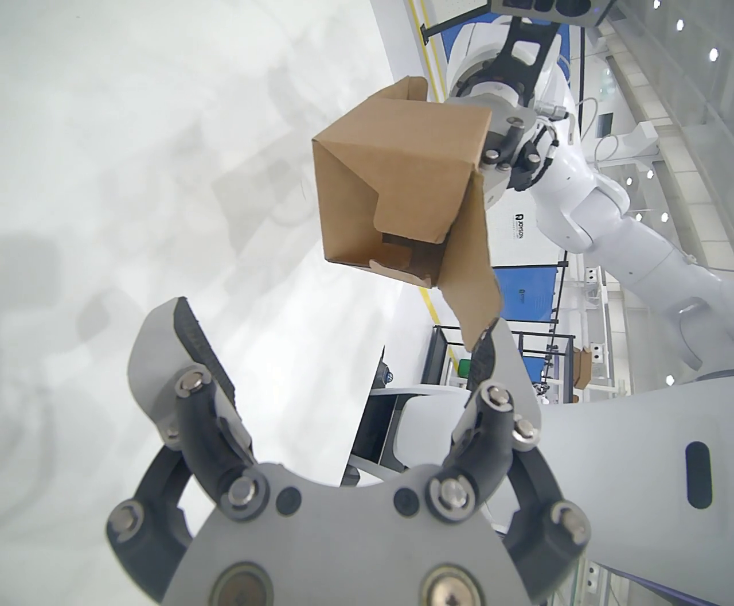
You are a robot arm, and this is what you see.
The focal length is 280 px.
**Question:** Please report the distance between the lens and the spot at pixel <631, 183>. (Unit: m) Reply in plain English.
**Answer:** Roughly 4.019 m.

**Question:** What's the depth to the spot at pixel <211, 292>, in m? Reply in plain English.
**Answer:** Depth: 0.213 m.

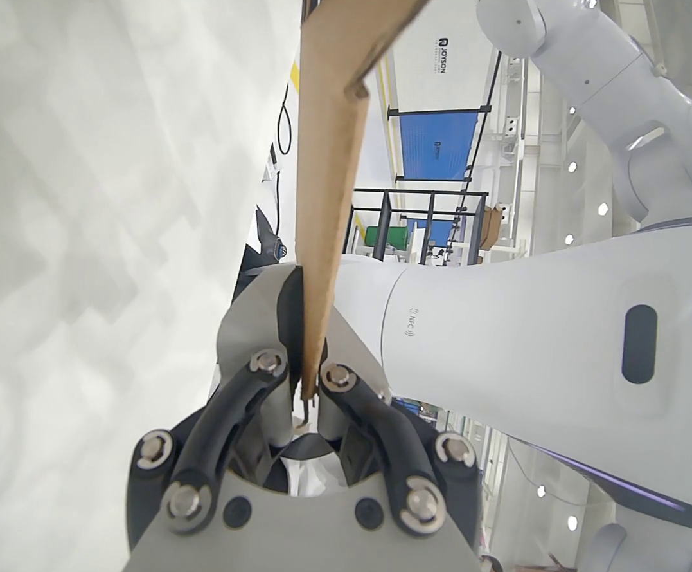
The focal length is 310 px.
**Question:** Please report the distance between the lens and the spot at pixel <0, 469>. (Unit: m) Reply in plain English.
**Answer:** Roughly 0.133 m.

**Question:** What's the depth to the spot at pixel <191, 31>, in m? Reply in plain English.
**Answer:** Depth: 0.239 m.

